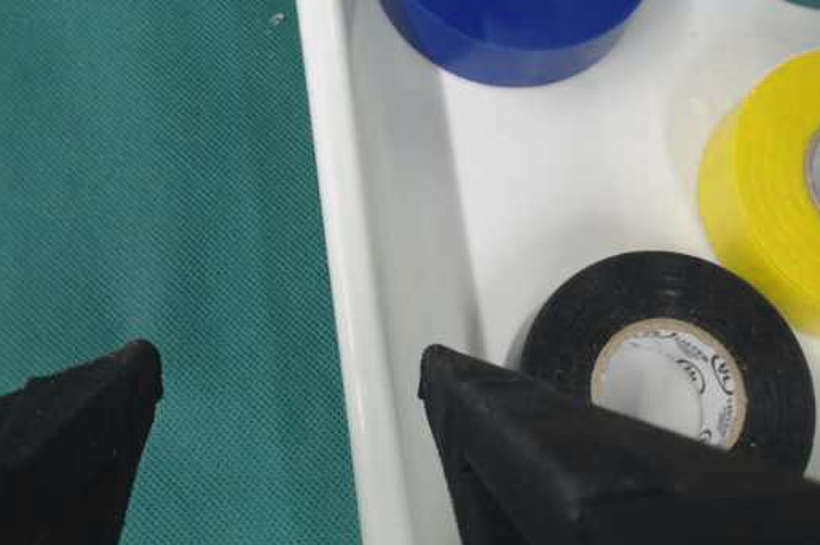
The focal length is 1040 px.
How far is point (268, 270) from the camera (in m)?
0.263
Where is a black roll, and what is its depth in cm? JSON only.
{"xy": [661, 357], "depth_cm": 25.9}
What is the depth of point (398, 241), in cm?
26.1
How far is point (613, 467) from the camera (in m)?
0.098
